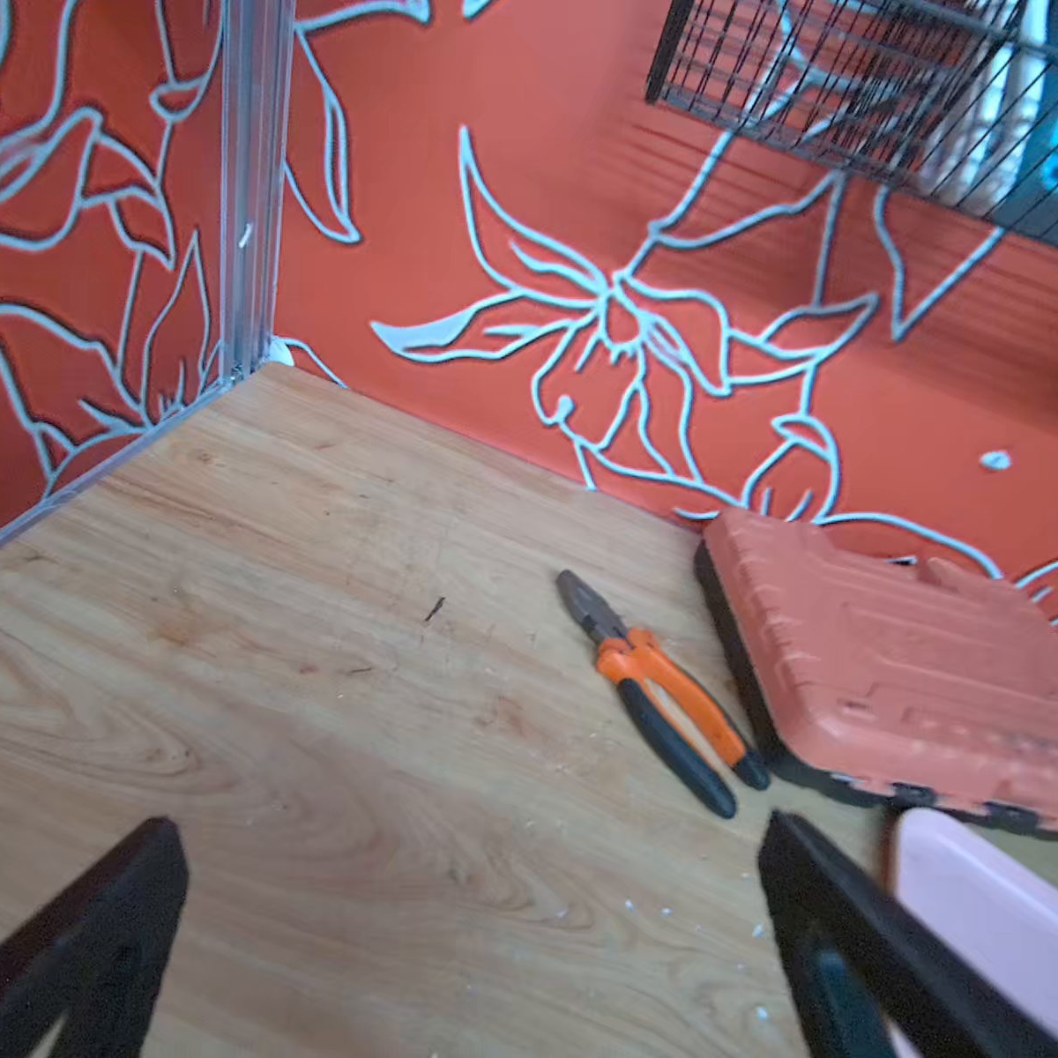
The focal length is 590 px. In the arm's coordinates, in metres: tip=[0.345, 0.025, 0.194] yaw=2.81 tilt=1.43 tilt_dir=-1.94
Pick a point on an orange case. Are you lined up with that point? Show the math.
Orange case: pixel (938, 676)
Where the gripper would land if lowered vertically: below the image
Gap right in the image ≈ 0.332 m
Gap up in the image ≈ 0.193 m
Image right, in the arm's axes = (cos(yaw), sin(yaw)) = (cos(2.81), sin(2.81)) = (-0.946, 0.326)
Image up, in the arm's axes = (-sin(yaw), cos(yaw)) = (-0.326, -0.946)
Move = gap right × image right + gap up × image up = 0.332 × (-0.946, 0.326) + 0.193 × (-0.326, -0.946) = (-0.377, -0.074) m
New position = tip + move = (0.345, 0.025) + (-0.377, -0.074) = (-0.032, -0.049) m
Distance to move = √((-0.377)² + (-0.074)²) = 0.384 m
Lined up (within 0.02 m)? 0.384 ≥ 0.02, so no
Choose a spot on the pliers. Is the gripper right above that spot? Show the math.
Pliers: pixel (619, 660)
Where the gripper would land if lowered vertically: below the image
Gap right in the image ≈ 0.142 m
Gap up in the image ≈ 0.197 m
Image right, in the arm's axes = (cos(yaw), sin(yaw)) = (cos(2.81), sin(2.81)) = (-0.946, 0.326)
Image up, in the arm's axes = (-sin(yaw), cos(yaw)) = (-0.326, -0.946)
Move = gap right × image right + gap up × image up = 0.142 × (-0.946, 0.326) + 0.197 × (-0.326, -0.946) = (-0.199, -0.140) m
New position = tip + move = (0.345, 0.025) + (-0.199, -0.140) = (0.146, -0.115) m
Distance to move = √((-0.199)² + (-0.140)²) = 0.243 m
Lined up (within 0.02 m)? 0.243 ≥ 0.02, so no
